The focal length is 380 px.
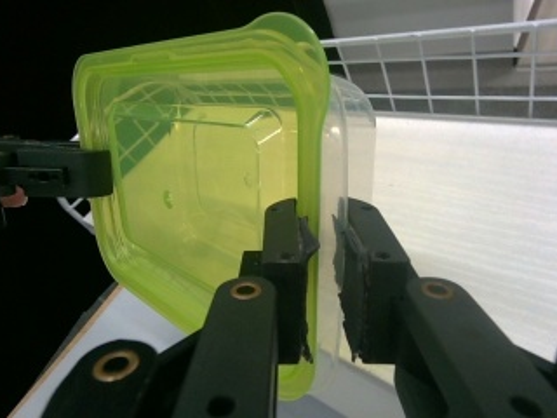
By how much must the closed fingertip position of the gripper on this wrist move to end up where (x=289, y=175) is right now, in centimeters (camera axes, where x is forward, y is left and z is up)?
(4.0, 0.7, 2.2)

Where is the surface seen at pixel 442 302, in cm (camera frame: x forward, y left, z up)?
(6.4, -2.8, -1.6)

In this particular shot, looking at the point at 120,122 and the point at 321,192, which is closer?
the point at 321,192

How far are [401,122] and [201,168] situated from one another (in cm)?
12.6

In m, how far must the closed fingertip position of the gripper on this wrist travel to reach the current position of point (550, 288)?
0.098

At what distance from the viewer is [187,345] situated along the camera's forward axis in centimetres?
6.2

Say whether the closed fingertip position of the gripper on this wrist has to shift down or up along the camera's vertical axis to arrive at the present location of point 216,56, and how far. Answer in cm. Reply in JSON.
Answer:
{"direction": "up", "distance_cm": 5.5}

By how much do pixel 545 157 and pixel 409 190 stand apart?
6.3 centimetres

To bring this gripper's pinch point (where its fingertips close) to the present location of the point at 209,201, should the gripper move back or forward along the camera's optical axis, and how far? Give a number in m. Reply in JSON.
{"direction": "forward", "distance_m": 0.075}

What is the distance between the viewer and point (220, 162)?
0.177m

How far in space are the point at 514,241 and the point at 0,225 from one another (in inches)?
9.99

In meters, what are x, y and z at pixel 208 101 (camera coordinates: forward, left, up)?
(0.170, 0.032, 0.048)

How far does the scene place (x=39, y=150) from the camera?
178mm

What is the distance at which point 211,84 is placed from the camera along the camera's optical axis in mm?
163

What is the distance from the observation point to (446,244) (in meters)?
0.166

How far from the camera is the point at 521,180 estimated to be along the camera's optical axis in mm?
172

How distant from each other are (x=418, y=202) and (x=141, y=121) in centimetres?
14.7

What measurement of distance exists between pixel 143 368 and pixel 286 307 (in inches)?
1.24

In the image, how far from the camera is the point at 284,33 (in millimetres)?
89

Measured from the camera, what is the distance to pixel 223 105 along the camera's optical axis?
167mm

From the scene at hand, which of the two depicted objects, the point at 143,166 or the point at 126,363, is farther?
the point at 143,166

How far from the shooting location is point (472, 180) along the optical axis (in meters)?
0.182

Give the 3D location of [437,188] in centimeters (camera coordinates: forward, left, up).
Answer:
(18.7, -8.0, 1.0)

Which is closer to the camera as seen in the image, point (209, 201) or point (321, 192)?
point (321, 192)

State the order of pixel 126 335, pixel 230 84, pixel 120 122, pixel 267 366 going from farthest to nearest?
pixel 126 335 → pixel 120 122 → pixel 230 84 → pixel 267 366

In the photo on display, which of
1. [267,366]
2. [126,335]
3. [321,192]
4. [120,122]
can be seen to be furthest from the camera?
[126,335]
